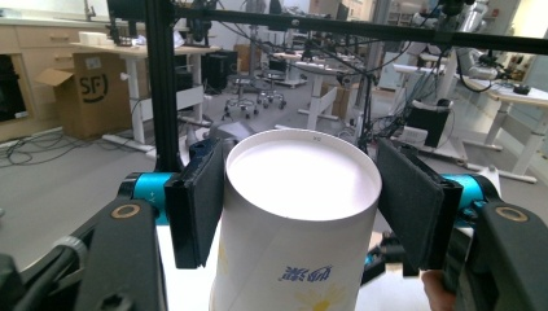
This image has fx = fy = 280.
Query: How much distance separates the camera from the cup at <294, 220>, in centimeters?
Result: 6.9 centimeters
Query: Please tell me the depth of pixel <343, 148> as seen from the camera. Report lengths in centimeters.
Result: 10.1 centimeters
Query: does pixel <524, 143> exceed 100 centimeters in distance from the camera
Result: yes
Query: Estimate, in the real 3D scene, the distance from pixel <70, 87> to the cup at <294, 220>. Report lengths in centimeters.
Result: 249.8 centimeters
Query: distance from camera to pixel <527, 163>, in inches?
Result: 88.9 inches
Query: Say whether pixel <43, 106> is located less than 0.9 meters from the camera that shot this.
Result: no
